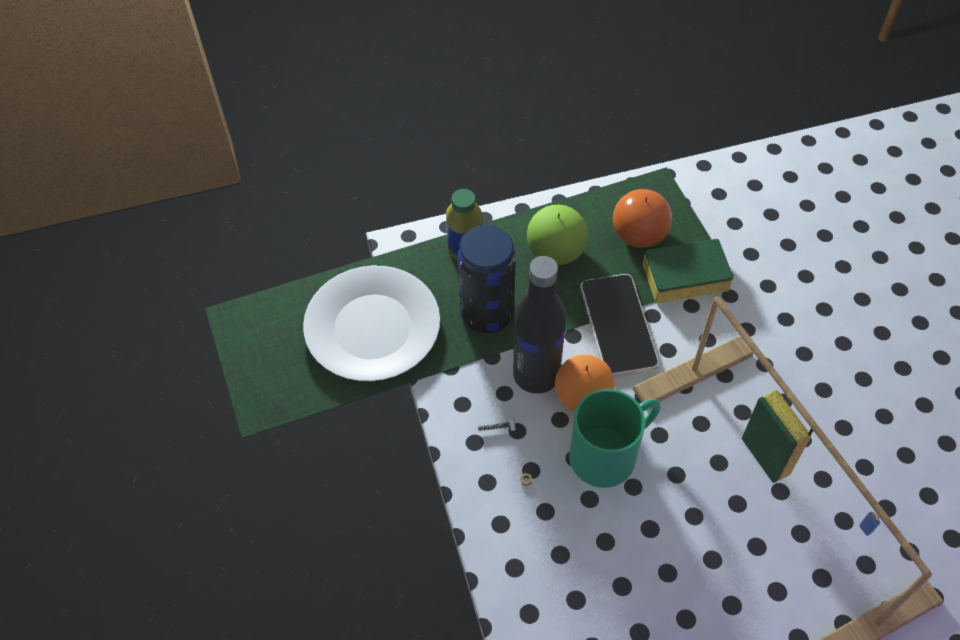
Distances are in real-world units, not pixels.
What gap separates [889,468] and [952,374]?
16.6 cm

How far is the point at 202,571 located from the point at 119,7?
1114mm

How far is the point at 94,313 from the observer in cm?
237.7

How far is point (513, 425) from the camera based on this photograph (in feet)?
4.217

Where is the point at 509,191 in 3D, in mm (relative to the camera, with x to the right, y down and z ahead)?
(71, -310, 2553)

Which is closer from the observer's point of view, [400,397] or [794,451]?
[794,451]

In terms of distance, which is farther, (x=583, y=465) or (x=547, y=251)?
(x=547, y=251)

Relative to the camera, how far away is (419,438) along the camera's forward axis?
2.200 metres

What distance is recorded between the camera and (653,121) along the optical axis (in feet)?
8.758

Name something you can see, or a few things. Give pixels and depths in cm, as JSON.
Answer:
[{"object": "sponge", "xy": [687, 270], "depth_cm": 138.1}]

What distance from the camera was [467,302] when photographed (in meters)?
1.321

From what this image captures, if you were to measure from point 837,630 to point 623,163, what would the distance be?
1.617m

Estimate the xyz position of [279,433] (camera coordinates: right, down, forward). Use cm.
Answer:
(-41.9, 23.7, 221.0)

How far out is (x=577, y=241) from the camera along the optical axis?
137.8cm

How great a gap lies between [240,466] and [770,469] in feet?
4.211

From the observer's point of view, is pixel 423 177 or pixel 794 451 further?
pixel 423 177

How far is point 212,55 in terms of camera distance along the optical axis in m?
2.816

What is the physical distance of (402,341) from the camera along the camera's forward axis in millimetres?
1361
